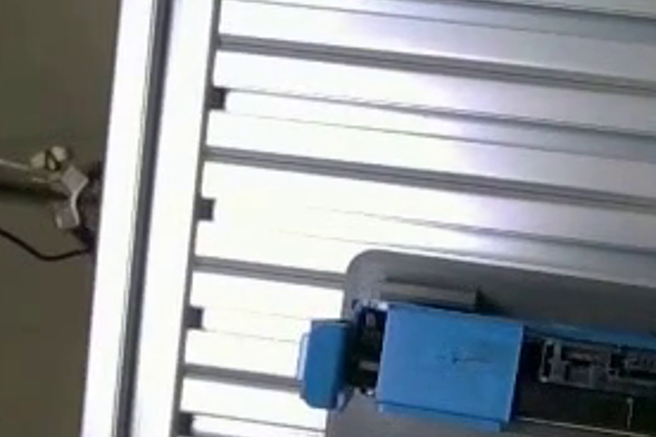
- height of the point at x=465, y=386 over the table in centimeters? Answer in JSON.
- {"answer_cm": 16.3}
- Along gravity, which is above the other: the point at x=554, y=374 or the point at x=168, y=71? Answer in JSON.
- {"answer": "point at x=554, y=374"}
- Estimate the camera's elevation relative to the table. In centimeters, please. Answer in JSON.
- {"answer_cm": 33.7}
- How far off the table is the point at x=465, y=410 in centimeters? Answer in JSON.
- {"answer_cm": 16.3}
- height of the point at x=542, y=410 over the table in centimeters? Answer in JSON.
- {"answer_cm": 15.8}
